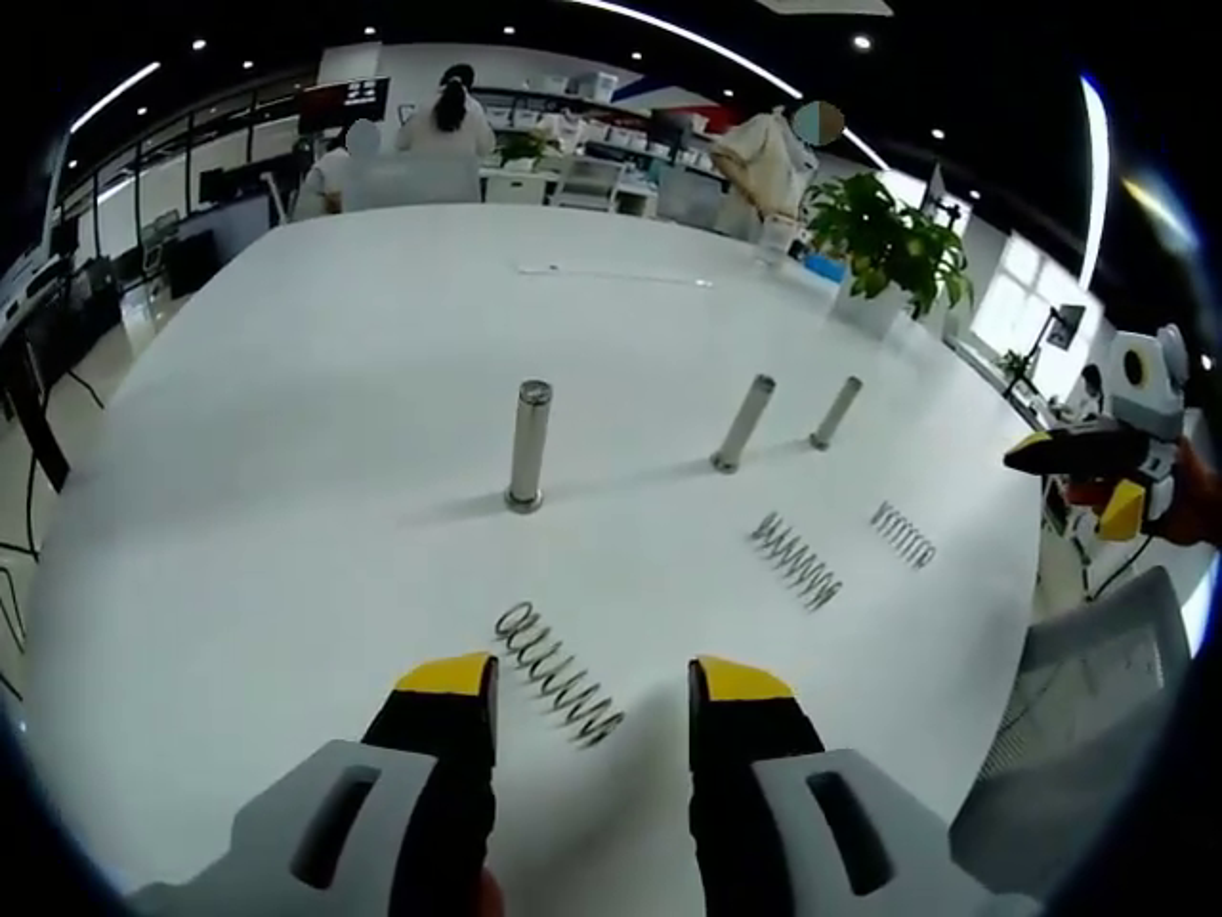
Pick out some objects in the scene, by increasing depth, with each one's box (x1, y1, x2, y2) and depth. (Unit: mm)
- metal spring: [495, 602, 624, 747]; 131 mm
- metal pin: [504, 380, 552, 514]; 167 mm
- metal spring: [750, 512, 842, 611]; 179 mm
- metal pin: [710, 374, 775, 474]; 217 mm
- metal spring: [871, 501, 936, 569]; 224 mm
- metal pin: [810, 376, 863, 451]; 260 mm
- green potted plant: [808, 172, 976, 319]; 520 mm
- blue box: [804, 252, 848, 283]; 1158 mm
- white office chair: [550, 157, 626, 212]; 2325 mm
- green potted plant: [498, 132, 548, 172]; 2443 mm

